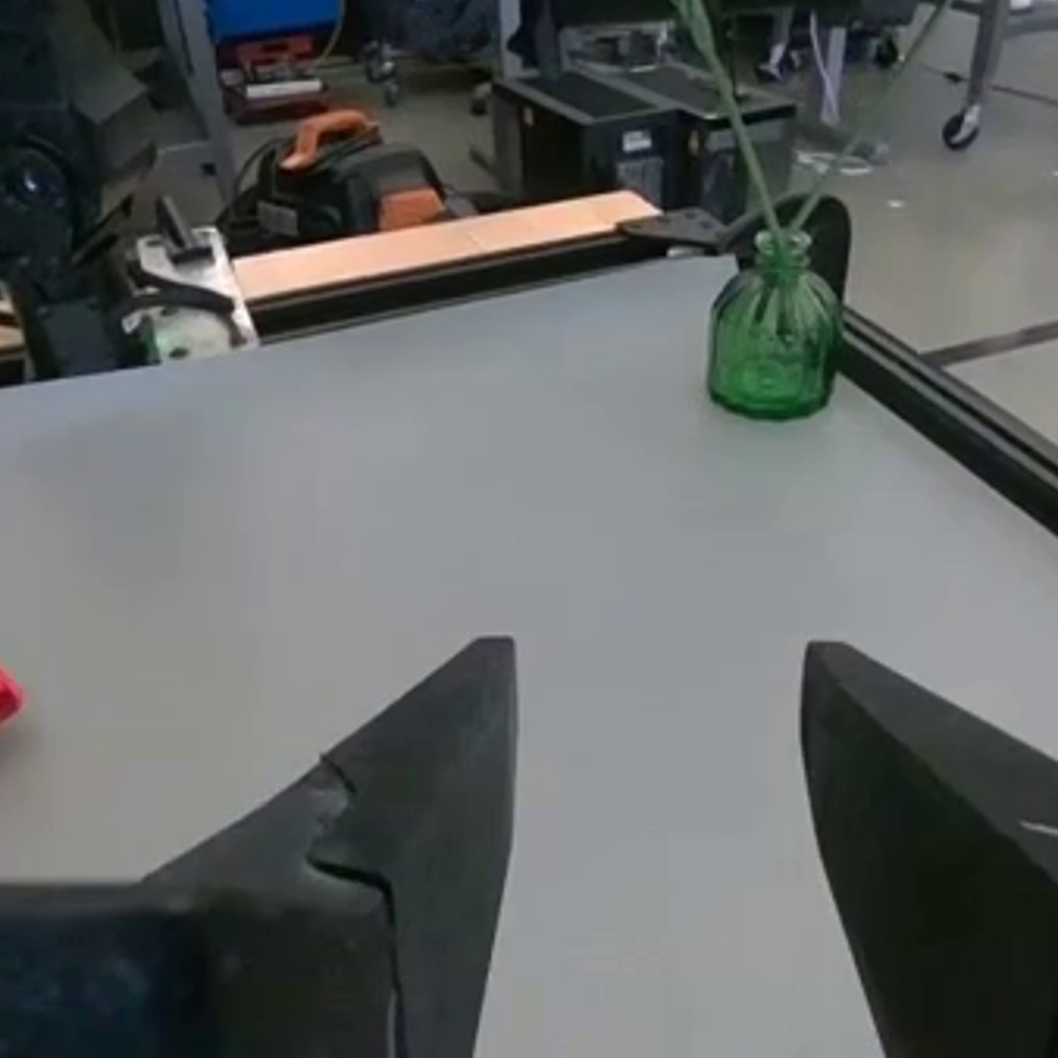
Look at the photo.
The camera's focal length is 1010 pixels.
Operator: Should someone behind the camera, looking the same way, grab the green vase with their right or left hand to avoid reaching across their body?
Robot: right
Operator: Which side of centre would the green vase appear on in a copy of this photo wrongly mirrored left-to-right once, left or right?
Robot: left
